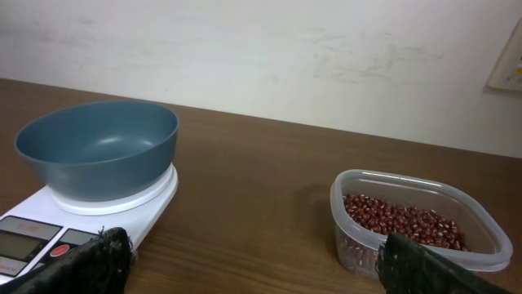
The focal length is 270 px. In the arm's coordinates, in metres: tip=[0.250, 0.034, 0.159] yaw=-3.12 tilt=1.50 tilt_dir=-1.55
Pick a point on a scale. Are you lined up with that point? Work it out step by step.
Scale: at (53, 223)
Where the gripper would land if lowered vertically: below the image
Error right in the image ~ -0.212 m
Error up in the image ~ 0.138 m
Image right, in the arm's axes = (cos(yaw), sin(yaw)) = (cos(-3.12), sin(-3.12)) = (-1.000, -0.022)
Image up, in the arm's axes = (-sin(yaw), cos(yaw)) = (0.022, -1.000)
Move = error right * image right + error up * image up = -0.212 * (-1.000, -0.022) + 0.138 * (0.022, -1.000) = (0.215, -0.133) m
Target = tip + move = (0.250, 0.034) + (0.215, -0.133) = (0.465, -0.099) m
Length of the move = sqrt(0.215**2 + (-0.133)**2) = 0.253 m
Lined up (within 0.02 m)? 0.253 >= 0.02, so no
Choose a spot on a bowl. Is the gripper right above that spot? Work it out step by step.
Bowl: at (96, 147)
Where the gripper would land if lowered vertically: below the image
Error right in the image ~ -0.224 m
Error up in the image ~ 0.256 m
Image right, in the arm's axes = (cos(yaw), sin(yaw)) = (cos(-3.12), sin(-3.12)) = (-1.000, -0.022)
Image up, in the arm's axes = (-sin(yaw), cos(yaw)) = (0.022, -1.000)
Move = error right * image right + error up * image up = -0.224 * (-1.000, -0.022) + 0.256 * (0.022, -1.000) = (0.230, -0.251) m
Target = tip + move = (0.250, 0.034) + (0.230, -0.251) = (0.480, -0.217) m
Length of the move = sqrt(0.230**2 + (-0.251)**2) = 0.340 m
Lined up (within 0.02 m)? 0.340 >= 0.02, so no
